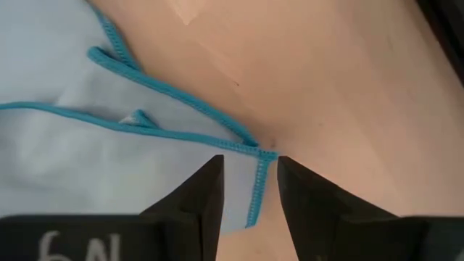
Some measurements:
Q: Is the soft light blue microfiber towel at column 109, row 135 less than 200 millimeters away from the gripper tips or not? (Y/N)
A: Y
